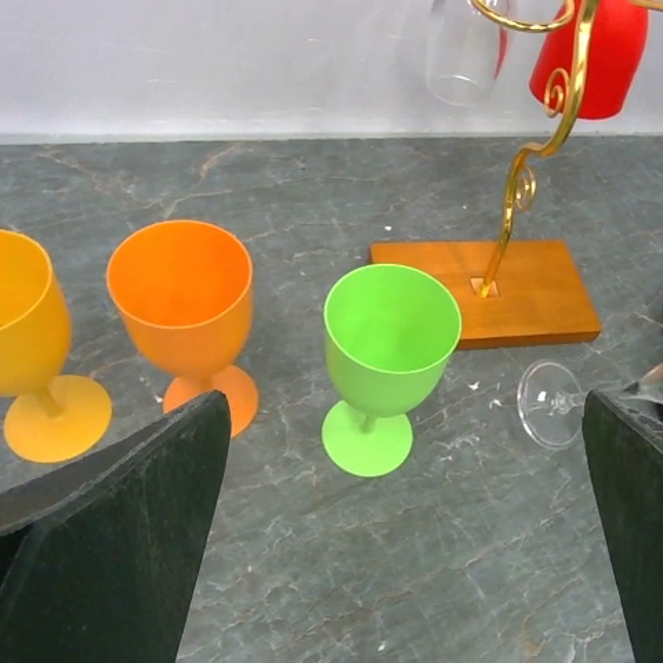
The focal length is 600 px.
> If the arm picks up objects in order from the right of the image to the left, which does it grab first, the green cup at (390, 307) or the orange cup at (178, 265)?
the green cup
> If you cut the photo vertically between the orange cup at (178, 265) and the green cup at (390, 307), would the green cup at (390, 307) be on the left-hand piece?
no
